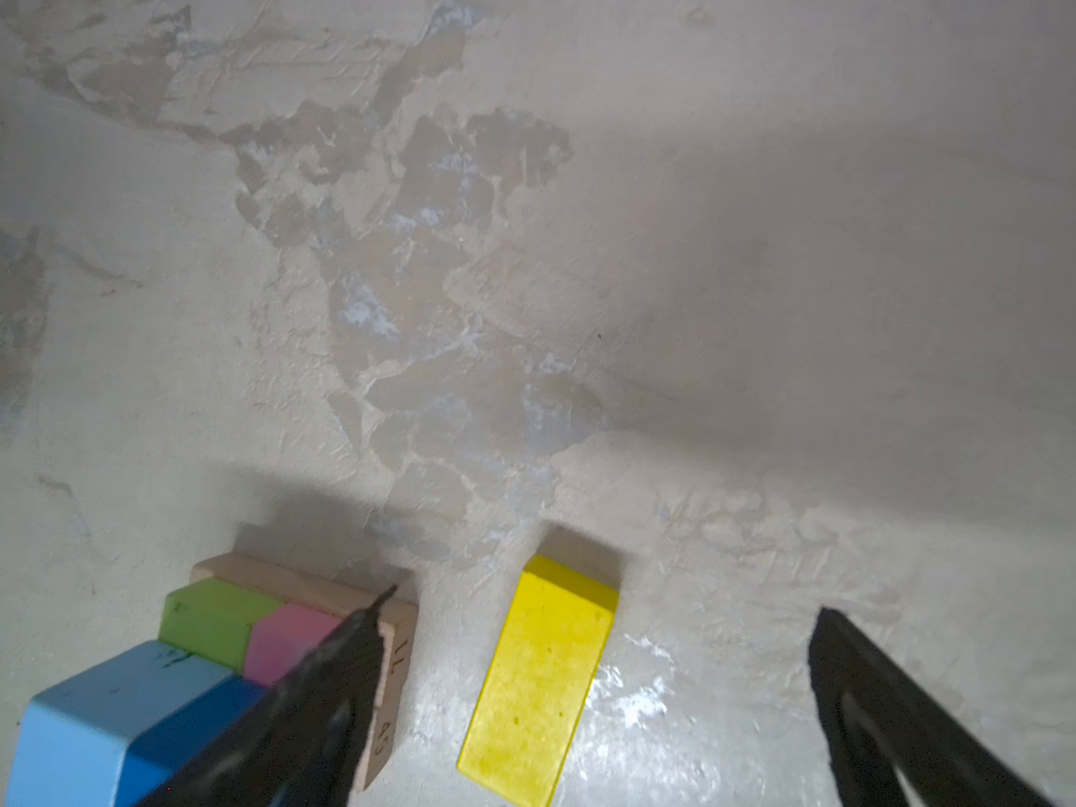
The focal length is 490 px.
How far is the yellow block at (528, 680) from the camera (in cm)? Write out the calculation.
Real span ≈ 2.9 cm
Endpoints: (489, 667), (584, 700)
Span in pixels = sqrt((584 - 489)^2 + (700 - 667)^2) = 101 px
Depth = focal length * real span / span in pixels = 490 * 2.9 / 101 = 14.1 cm
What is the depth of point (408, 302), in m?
0.170
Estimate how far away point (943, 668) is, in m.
0.140
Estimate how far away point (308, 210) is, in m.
0.178
